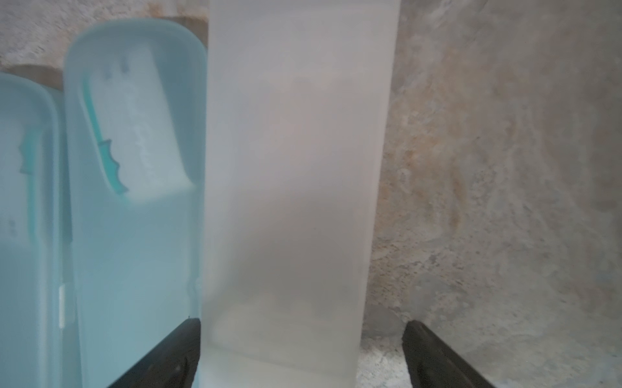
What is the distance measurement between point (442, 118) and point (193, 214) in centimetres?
13.1

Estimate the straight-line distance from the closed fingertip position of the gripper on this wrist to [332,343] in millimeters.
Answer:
29

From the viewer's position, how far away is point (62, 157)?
11.4 centimetres

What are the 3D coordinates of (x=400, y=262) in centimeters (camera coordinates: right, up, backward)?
(4.8, -2.7, -10.6)

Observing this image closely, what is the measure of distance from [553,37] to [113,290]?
0.781ft

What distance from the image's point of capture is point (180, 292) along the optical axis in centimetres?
12.2

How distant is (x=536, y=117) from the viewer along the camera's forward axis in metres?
0.093

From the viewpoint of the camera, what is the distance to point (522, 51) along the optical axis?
9.1cm

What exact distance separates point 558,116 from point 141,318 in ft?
0.730

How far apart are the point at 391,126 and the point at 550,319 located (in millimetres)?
109

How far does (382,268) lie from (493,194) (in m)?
0.058

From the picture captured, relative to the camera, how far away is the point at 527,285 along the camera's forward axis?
0.324 ft

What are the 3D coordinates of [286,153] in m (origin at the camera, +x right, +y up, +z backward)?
(-0.009, 0.022, -0.109)

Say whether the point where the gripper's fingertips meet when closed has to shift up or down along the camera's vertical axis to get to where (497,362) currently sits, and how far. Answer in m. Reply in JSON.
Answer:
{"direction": "down", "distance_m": 0.020}

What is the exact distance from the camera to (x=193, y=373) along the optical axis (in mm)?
90

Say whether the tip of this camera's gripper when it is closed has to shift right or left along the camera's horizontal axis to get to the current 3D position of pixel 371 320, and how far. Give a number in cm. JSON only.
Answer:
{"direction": "right", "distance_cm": 3.0}

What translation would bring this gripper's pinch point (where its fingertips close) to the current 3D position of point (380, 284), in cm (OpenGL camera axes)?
(3.4, 1.2, -1.4)

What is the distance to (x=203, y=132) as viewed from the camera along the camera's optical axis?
11.4 centimetres

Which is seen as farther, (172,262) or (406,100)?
(172,262)

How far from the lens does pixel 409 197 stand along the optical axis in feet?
0.339

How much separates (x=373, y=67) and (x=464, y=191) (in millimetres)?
68

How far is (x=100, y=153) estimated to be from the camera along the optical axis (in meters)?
0.111

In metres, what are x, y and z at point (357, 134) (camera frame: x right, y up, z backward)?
(0.026, 0.030, -0.104)
